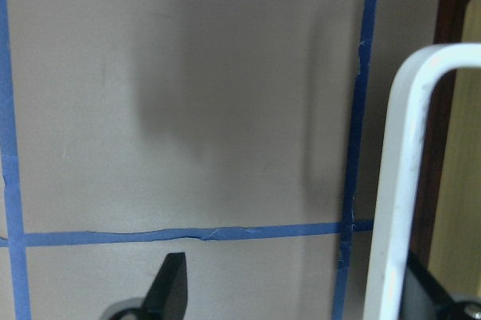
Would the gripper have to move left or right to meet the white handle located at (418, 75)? right
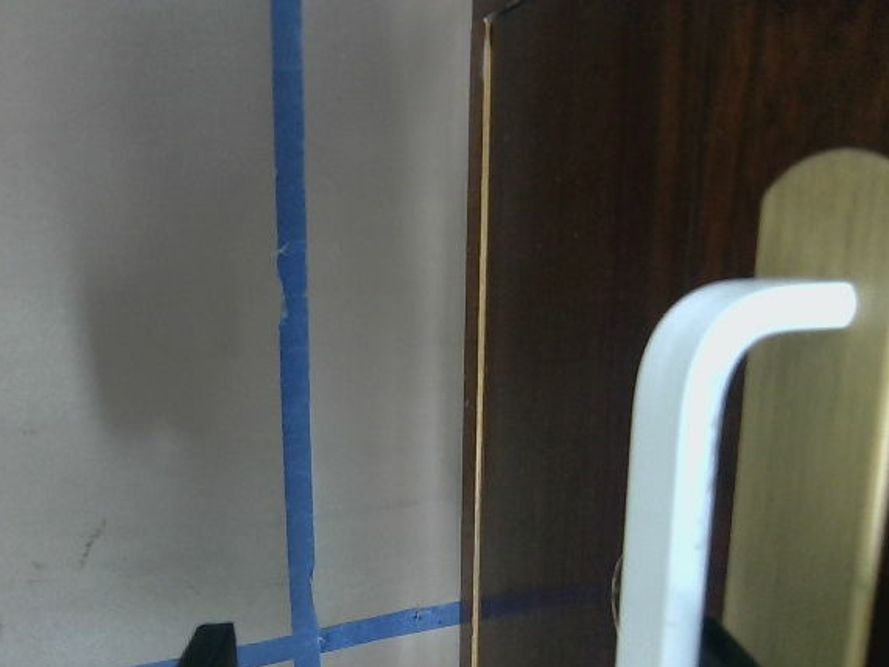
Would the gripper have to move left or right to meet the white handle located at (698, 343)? right
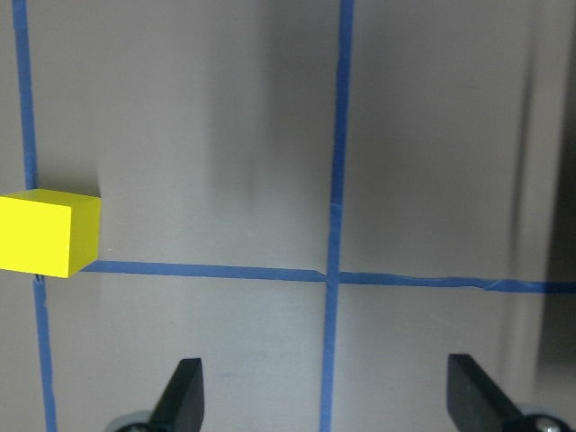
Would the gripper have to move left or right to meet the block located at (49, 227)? left
